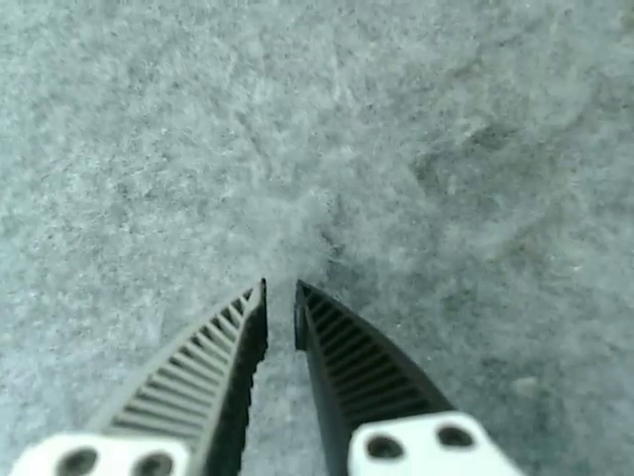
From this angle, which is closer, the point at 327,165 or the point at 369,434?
the point at 369,434

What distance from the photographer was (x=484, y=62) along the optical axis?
0.149 metres

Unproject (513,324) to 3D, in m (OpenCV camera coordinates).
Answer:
(0.062, 0.027, 0.138)

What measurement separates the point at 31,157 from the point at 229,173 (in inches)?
2.57

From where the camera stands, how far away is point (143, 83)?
0.151 metres

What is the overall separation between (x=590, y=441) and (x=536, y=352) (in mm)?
30

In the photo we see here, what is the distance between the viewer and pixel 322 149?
0.147 metres

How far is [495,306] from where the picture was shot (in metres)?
0.138

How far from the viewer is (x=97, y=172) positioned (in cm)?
14.8

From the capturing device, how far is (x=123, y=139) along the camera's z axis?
0.489ft

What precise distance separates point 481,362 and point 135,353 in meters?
0.106

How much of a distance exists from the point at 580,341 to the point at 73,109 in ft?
0.580

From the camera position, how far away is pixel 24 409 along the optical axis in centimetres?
13.9

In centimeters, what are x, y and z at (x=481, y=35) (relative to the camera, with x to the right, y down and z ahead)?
(5.7, -6.7, 15.0)

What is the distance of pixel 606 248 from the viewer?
0.140 metres

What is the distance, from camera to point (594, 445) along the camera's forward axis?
0.437 ft

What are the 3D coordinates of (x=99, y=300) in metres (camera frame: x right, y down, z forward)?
(-0.067, 0.020, 0.142)

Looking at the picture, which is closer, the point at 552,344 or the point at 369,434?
the point at 369,434

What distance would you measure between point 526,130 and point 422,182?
38 mm

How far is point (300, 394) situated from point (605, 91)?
0.450 ft
